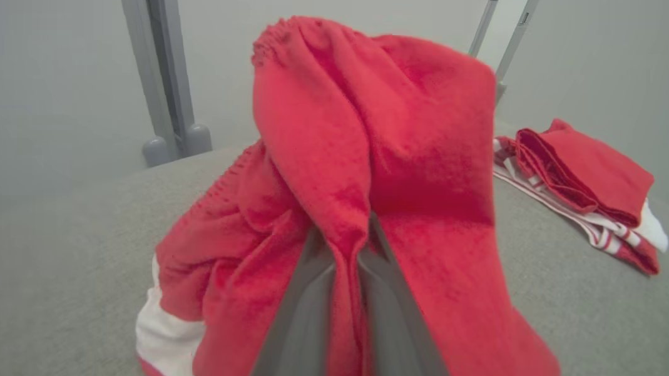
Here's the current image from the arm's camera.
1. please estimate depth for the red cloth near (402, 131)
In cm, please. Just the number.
10.0
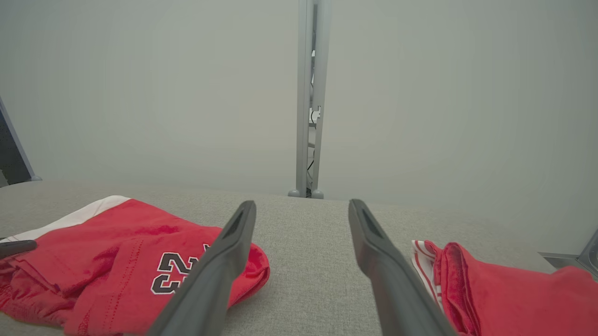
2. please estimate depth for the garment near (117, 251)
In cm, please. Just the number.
20.3
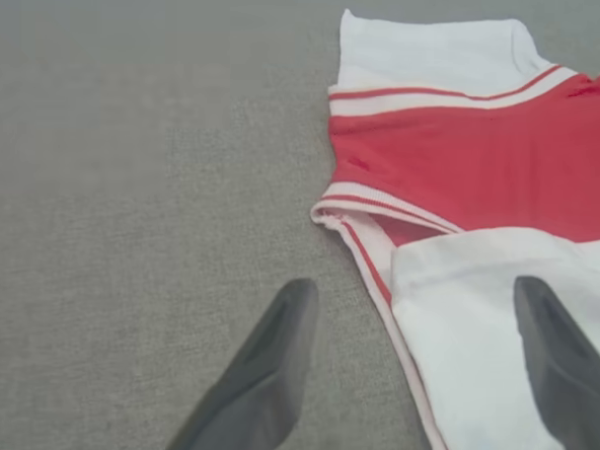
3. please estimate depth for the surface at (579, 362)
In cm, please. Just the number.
7.2
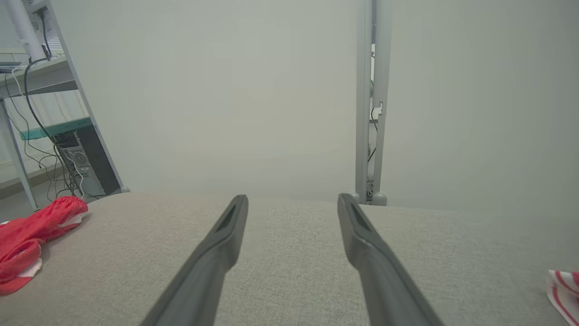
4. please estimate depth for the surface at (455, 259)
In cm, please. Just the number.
24.4
